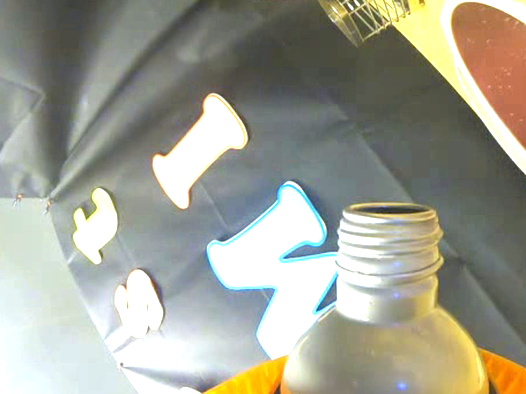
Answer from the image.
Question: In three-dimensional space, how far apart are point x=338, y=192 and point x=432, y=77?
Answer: 303 mm

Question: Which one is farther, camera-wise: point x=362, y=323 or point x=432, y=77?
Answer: point x=432, y=77

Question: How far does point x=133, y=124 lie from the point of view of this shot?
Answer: 1049 mm

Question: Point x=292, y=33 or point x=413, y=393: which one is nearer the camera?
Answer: point x=413, y=393

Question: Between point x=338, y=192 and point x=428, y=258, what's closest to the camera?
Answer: point x=428, y=258

